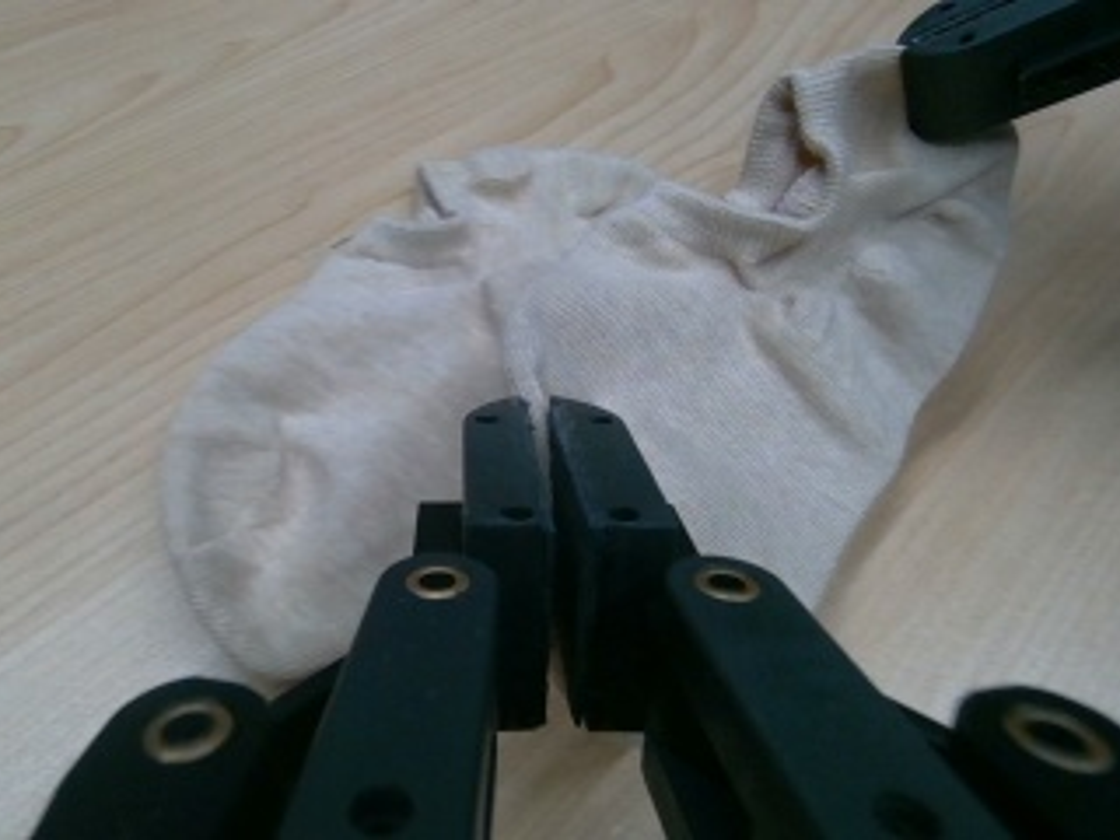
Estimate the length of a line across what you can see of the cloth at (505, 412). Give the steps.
True size ≈ 19.2 cm
Edge pixels: (164, 501), (984, 288)
Size in pixels = √((984 − 164)² + (501 − 288)²) = 847 px
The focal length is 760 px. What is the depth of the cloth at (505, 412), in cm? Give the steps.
Depth = focal length × true size / size in pixels = 760 × 19.2 / 847 = 17.2 cm
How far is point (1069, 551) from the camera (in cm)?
16.8
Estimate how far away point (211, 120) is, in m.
0.254
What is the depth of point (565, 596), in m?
0.087
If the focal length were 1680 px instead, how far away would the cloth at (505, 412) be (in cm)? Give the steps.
Depth = focal length × true size / size in pixels = 1680 × 19.2 / 847 = 38.1 cm
